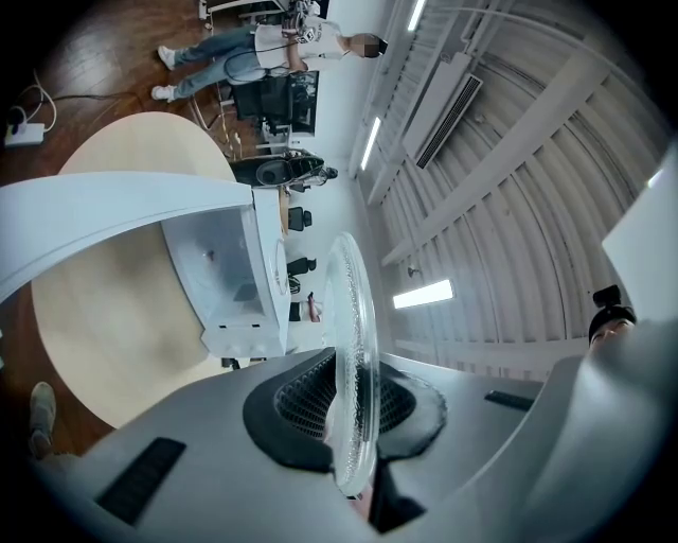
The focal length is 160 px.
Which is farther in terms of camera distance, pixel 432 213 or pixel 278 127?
pixel 278 127

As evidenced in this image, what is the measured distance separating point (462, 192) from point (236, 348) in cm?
224.3

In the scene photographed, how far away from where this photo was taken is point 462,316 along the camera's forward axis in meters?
1.849

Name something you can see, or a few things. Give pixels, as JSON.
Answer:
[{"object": "plate", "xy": [355, 317]}]

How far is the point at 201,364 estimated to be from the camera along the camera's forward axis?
0.352 meters

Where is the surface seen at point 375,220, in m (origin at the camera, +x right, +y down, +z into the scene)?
(0.897, -1.290, 3.884)

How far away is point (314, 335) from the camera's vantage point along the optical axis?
2.935m

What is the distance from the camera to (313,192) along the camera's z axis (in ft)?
12.618

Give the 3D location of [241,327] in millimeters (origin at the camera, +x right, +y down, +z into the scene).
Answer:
(-282, 160, 402)

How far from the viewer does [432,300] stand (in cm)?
163.8

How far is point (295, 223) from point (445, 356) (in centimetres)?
346.2

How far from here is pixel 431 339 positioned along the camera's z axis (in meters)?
2.456

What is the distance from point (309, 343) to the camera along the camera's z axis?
2883mm

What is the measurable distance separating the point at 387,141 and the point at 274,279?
13.182 feet

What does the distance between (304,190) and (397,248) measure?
8.012ft

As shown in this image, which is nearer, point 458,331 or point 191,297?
point 191,297

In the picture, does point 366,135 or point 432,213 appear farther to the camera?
point 366,135

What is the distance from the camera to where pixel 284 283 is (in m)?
0.527
